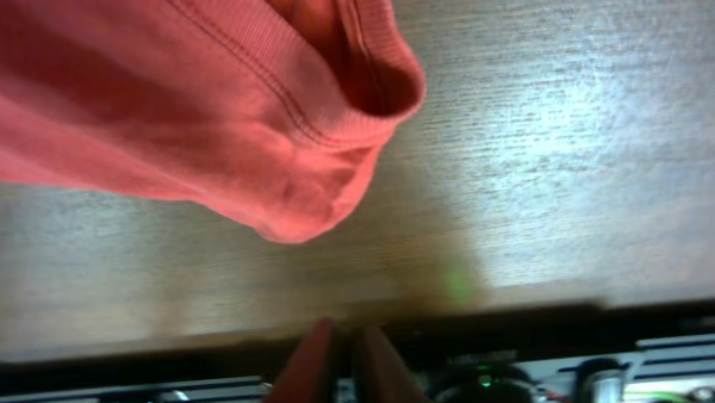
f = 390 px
<question>At what distance from the camera does point [173, 252] appear? [centimeters]</question>
<answer>21.4 cm</answer>
<question>is the shirt located at [145, 90] further away than 10 cm from cam</question>
<answer>yes</answer>
<question>Estimate the distance from the camera to point [74, 388]. [centimeters]</question>
<answer>27.8 cm</answer>
